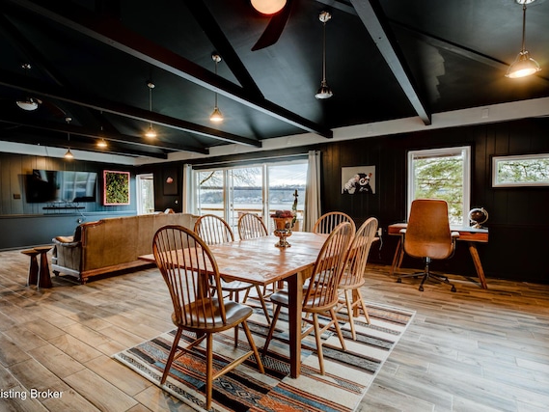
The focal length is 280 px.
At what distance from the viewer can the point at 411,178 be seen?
4.86m

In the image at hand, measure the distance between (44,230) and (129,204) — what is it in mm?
2439

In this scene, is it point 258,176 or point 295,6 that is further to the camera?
point 258,176

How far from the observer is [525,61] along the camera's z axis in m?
2.37

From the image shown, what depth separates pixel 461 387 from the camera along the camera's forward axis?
5.91 ft

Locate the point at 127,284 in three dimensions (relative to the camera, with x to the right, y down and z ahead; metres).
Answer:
(-2.09, 1.11, 3.90)

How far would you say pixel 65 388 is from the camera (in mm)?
1706

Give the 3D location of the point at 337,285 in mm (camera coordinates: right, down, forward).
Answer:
(445, 566, 2017)

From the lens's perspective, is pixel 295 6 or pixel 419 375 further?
pixel 295 6

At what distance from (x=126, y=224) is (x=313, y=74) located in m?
3.61

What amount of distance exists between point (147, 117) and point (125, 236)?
6.24ft

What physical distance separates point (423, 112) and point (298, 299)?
3529mm

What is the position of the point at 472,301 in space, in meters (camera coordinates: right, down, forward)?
(2.27, 1.10, 3.30)

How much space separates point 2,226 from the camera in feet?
20.5

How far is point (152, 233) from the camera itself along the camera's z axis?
185 inches

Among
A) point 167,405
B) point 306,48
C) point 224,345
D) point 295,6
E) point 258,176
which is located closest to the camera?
point 167,405

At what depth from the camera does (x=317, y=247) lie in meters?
2.59

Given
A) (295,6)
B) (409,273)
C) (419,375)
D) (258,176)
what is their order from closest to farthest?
1. (419,375)
2. (295,6)
3. (409,273)
4. (258,176)

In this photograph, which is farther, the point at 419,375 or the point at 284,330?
the point at 284,330

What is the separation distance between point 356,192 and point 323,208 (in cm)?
73

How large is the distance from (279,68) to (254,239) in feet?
8.32

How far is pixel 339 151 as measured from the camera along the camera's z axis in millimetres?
5520

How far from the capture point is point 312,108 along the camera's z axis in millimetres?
4848
